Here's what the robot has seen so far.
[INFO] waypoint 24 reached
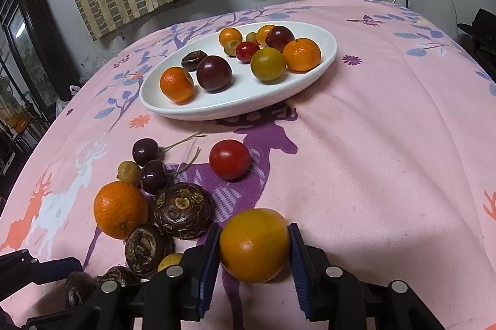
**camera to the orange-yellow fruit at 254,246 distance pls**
about 9.7 centimetres

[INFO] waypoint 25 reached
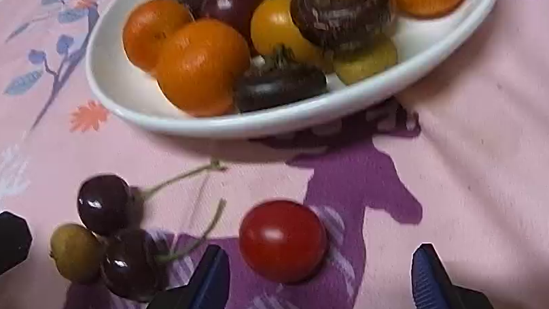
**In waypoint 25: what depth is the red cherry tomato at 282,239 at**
about 13.7 centimetres

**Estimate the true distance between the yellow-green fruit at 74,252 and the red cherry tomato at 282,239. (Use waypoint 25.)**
about 9.7 centimetres

